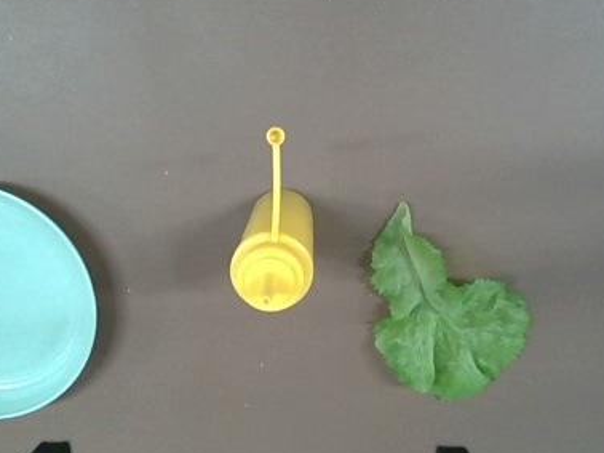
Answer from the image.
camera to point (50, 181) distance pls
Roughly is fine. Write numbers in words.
forty-eight centimetres
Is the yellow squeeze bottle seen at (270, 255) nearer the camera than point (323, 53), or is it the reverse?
the yellow squeeze bottle seen at (270, 255)
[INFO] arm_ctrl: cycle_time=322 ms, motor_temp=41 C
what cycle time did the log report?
322 ms
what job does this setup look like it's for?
It looks like a food prep or pick-and-place task, though nothing is being moved yet.
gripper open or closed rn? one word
Open
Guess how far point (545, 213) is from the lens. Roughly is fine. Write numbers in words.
forty-eight centimetres
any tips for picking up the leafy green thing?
Grip it lightly near the thick central rib so the thin leaf doesn't tear.
